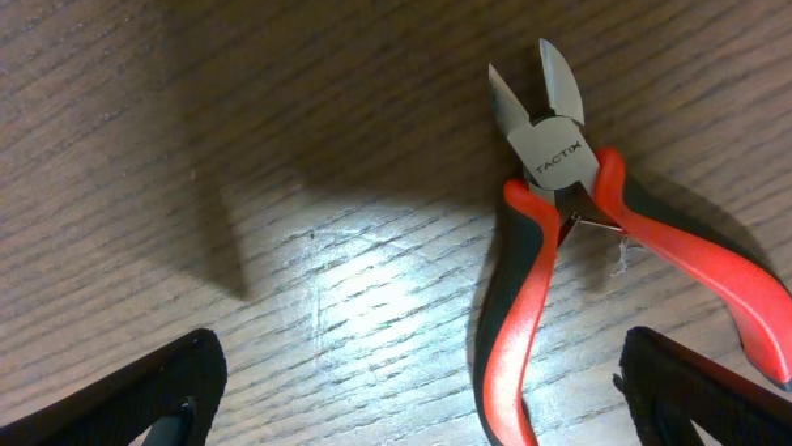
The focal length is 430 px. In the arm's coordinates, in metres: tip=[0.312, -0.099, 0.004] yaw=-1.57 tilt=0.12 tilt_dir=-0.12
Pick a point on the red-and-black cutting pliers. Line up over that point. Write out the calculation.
Red-and-black cutting pliers: pixel (565, 166)
Where the gripper would land: (413, 321)
Offset right in the image ≈ 0.031 m
Offset up in the image ≈ 0.044 m
Image right, in the arm's axes = (cos(yaw), sin(yaw)) = (cos(-1.57), sin(-1.57)) = (0.001, -1.000)
Image up, in the arm's axes = (-sin(yaw), cos(yaw)) = (1.000, 0.001)
Move = offset right · image right + offset up · image up = 0.031 · (0.001, -1.000) + 0.044 · (1.000, 0.001) = (0.044, -0.031) m
New position = tip + move = (0.312, -0.099) + (0.044, -0.031) = (0.356, -0.130) m
Length of the move = √(0.044² + (-0.031)²) = 0.054 m
Lined up before the move (within 0.02 m)? 0.054 ≥ 0.02, so no
